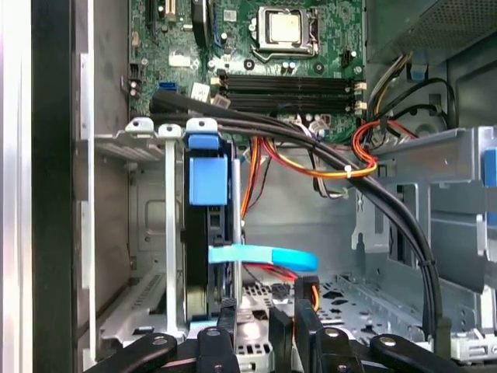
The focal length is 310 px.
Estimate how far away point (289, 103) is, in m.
0.314
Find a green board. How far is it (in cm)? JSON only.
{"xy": [173, 46], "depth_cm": 30.9}
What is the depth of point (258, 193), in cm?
33.4
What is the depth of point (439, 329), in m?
0.176
